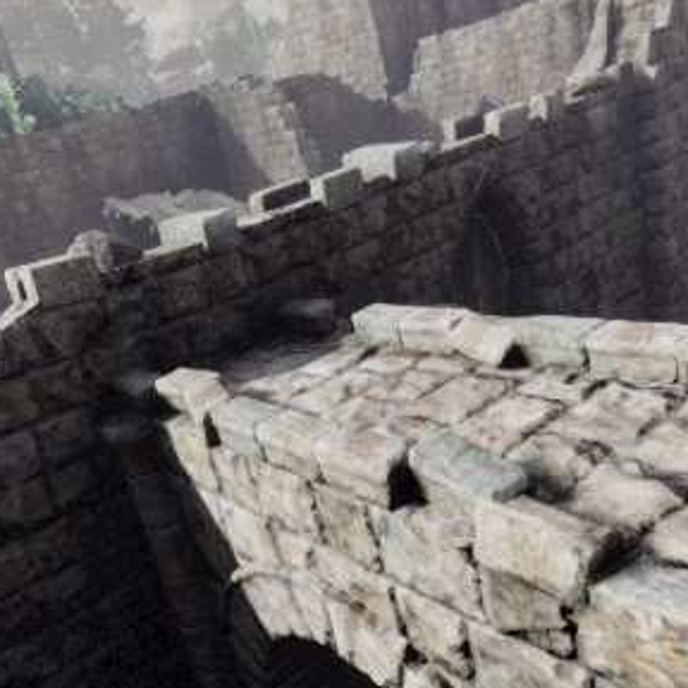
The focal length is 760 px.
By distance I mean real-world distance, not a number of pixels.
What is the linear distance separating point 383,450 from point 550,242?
7.42 metres

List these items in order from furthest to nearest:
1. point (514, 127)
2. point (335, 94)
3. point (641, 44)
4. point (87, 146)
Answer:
point (335, 94), point (87, 146), point (641, 44), point (514, 127)

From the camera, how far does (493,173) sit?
943 centimetres

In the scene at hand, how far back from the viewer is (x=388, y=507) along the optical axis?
3.77 meters

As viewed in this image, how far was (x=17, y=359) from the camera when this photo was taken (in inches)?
229

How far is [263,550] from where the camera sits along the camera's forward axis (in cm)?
520

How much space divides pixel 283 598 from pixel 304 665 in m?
1.60

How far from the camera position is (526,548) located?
3098 millimetres

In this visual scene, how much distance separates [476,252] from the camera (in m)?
9.98

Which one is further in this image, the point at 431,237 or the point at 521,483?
the point at 431,237

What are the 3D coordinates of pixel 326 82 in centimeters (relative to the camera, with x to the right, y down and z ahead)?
(-82, -1093, 3318)

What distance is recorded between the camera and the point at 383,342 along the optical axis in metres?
6.30

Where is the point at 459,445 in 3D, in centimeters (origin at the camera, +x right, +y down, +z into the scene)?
(55, 50, 370)

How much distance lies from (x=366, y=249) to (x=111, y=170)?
21.2 meters

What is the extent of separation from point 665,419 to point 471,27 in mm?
29920

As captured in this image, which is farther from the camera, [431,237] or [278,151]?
[278,151]

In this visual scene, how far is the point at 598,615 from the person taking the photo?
2.95m

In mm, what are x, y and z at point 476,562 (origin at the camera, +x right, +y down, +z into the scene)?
(594, 994, 3415)

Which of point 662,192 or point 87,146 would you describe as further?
point 87,146

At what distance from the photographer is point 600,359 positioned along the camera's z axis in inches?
186

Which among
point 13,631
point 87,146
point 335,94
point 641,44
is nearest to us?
point 13,631

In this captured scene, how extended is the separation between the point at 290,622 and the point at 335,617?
706mm

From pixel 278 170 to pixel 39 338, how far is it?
2219 centimetres
